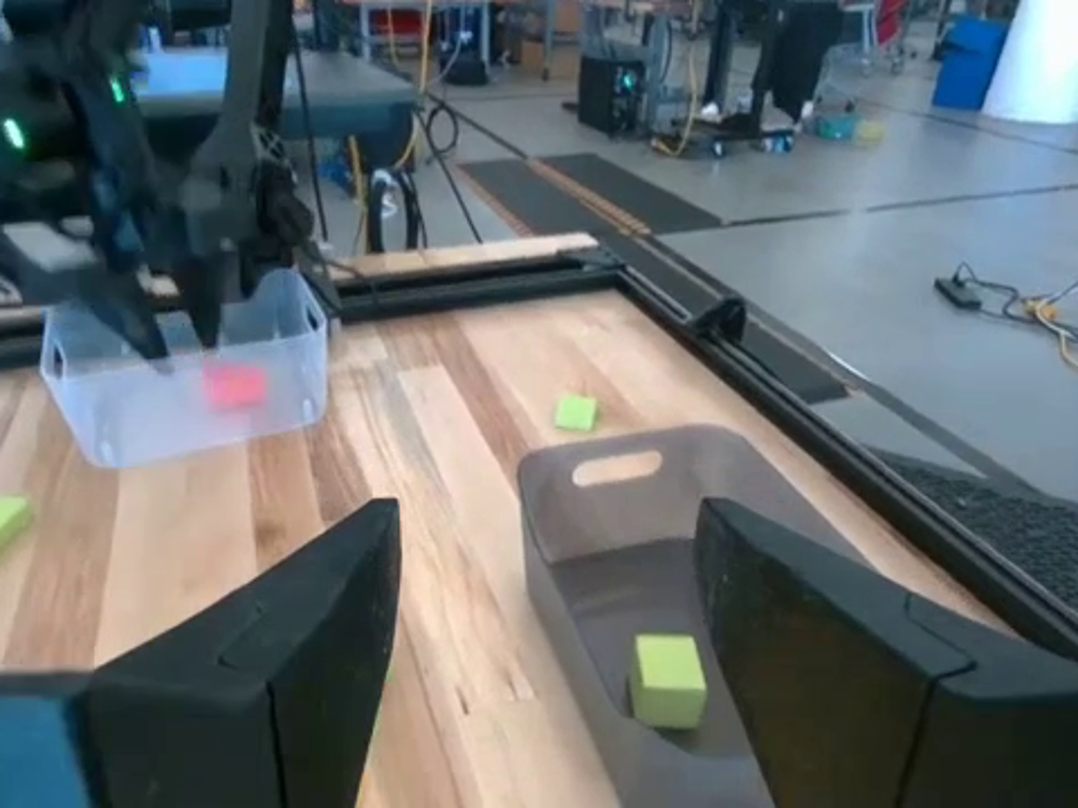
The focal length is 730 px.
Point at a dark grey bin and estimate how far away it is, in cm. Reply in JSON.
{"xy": [609, 530], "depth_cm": 44.7}
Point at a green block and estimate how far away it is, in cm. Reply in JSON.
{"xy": [668, 681], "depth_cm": 33.7}
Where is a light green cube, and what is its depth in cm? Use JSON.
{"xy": [578, 405], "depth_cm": 57.9}
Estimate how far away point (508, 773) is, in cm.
33.2
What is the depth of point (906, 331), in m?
2.563
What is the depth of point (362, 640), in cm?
8.4
